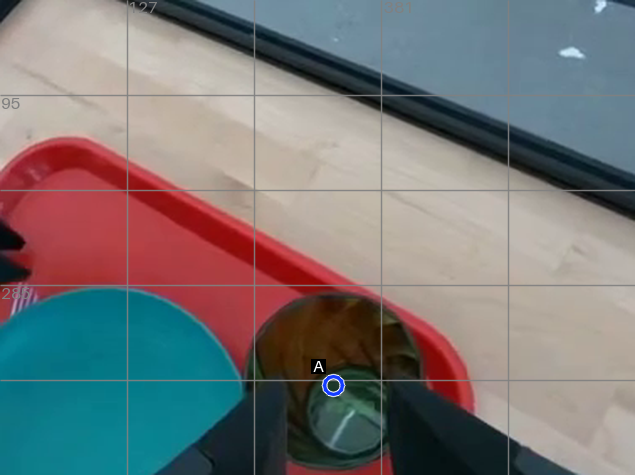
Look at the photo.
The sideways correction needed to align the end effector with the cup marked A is 2.4 cm to the right.
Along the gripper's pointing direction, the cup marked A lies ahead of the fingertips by 22.6 cm.
